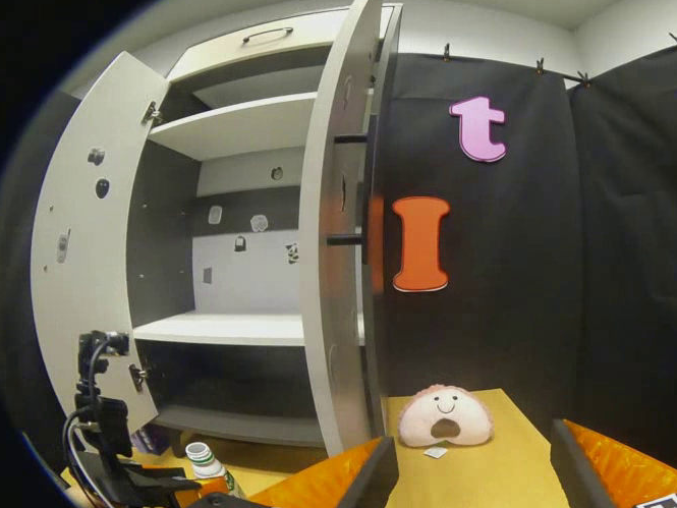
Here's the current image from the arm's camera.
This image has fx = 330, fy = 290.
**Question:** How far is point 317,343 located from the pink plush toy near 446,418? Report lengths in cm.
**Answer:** 53.6 centimeters

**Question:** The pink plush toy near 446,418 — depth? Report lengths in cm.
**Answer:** 57.5 centimeters

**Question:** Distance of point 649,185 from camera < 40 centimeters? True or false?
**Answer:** False

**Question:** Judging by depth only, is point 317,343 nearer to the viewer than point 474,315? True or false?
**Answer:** True

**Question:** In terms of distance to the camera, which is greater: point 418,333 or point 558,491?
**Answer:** Point 418,333

